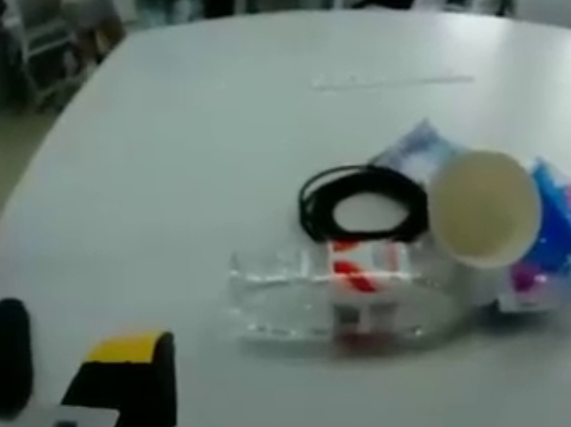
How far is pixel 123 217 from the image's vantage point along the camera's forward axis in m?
0.331

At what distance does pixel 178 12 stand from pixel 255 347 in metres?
2.006

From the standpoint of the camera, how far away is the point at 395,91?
1.649 feet

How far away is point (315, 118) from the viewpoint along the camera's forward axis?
17.63 inches

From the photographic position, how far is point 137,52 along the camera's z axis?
0.757 metres

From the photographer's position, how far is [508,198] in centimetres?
18.3

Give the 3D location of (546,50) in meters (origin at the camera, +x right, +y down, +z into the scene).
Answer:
(0.715, -0.464, 0.749)

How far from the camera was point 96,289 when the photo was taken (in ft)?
0.881

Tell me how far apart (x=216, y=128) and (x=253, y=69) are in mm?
212

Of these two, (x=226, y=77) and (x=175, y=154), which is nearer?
(x=175, y=154)

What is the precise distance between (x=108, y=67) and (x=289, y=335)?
734 mm

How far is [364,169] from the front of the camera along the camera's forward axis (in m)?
0.356

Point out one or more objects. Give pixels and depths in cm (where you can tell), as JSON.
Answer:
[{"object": "coiled black cable", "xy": [359, 202]}, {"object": "white paper cup", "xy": [481, 209], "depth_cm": 18.7}, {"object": "red-and-white label", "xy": [335, 292], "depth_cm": 19.8}, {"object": "round white table", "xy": [206, 123], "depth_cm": 45.8}]

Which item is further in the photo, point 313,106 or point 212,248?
point 313,106

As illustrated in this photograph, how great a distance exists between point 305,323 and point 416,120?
12.67 inches

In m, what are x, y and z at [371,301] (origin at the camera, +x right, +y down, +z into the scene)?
(0.047, 0.050, 0.196)

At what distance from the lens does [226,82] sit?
55.9 centimetres

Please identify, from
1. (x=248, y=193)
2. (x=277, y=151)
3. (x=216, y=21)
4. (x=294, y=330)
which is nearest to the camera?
(x=294, y=330)
